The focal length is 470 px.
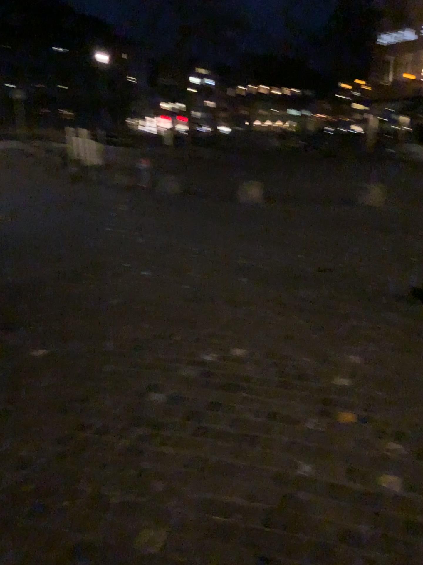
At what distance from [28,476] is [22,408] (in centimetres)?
56

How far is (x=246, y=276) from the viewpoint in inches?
170

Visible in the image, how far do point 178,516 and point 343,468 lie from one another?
0.67m

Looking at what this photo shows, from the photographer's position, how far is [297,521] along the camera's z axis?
159 centimetres

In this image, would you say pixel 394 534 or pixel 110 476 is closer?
pixel 394 534

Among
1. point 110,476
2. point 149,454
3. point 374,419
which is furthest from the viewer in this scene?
point 374,419

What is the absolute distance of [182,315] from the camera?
3445 millimetres

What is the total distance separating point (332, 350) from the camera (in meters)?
2.80

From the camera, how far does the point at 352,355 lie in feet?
8.97

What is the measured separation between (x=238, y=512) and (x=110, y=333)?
179 centimetres

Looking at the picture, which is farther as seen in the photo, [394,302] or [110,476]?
[394,302]

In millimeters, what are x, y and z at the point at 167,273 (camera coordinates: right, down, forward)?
(-412, -25, 4461)

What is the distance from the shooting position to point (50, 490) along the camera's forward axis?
1774 mm

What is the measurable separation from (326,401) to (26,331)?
83.5 inches

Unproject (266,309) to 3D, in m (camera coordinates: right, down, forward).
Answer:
(0.42, 0.24, 3.50)

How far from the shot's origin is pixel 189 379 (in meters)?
2.56

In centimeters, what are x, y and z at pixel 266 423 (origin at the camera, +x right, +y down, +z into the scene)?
(26, 67, 214)

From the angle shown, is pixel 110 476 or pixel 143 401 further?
pixel 143 401

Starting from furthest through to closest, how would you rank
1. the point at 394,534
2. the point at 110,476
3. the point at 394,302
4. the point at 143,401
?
the point at 394,302 > the point at 143,401 > the point at 110,476 > the point at 394,534

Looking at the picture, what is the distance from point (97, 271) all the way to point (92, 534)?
3232mm

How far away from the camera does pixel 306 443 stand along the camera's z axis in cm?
199

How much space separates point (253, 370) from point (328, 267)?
2.18 metres

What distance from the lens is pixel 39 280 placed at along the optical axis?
4.36 meters
